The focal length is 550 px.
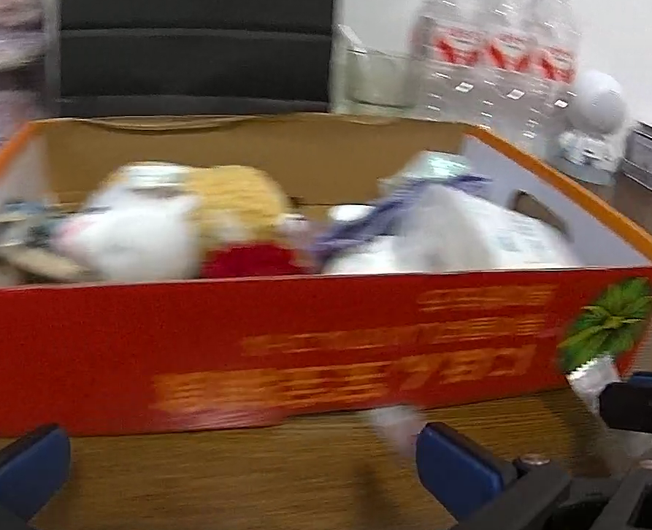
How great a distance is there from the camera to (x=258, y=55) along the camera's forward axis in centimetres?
45.4

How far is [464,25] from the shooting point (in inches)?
20.69

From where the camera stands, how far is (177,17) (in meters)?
0.431

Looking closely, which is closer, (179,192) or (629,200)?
(179,192)

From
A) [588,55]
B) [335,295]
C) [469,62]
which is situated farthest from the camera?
[588,55]

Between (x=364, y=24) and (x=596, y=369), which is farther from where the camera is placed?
(x=364, y=24)

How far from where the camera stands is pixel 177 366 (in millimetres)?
177

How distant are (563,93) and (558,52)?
49 millimetres

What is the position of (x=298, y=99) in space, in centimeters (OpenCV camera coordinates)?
(-2.2, -14.9, 47.6)

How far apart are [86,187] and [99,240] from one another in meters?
0.166

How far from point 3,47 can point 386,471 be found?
46.8cm

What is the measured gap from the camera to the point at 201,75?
45.6cm

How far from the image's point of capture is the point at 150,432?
0.634ft

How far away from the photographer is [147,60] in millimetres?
442

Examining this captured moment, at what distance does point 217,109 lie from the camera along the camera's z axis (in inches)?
18.54

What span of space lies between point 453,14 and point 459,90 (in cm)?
8.4

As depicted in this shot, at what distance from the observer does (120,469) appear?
0.177m

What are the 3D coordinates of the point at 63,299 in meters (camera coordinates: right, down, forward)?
(-0.079, 0.010, 0.151)

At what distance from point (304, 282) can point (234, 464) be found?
0.242ft

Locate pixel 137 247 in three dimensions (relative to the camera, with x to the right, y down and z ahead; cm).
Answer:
(-7.8, -0.8, 21.7)

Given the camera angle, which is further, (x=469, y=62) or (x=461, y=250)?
(x=469, y=62)

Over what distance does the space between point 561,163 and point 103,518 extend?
63.4 cm

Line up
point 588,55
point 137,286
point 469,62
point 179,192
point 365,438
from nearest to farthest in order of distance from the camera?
point 137,286 < point 365,438 < point 179,192 < point 469,62 < point 588,55
